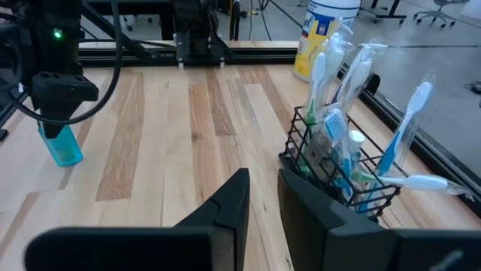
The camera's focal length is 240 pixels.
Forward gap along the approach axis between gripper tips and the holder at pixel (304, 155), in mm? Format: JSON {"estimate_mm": 213}
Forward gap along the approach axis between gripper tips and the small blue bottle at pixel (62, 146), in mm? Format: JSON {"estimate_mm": 220}
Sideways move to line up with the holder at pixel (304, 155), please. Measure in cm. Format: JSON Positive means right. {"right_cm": 8}
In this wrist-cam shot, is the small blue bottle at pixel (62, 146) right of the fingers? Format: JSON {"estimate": false}
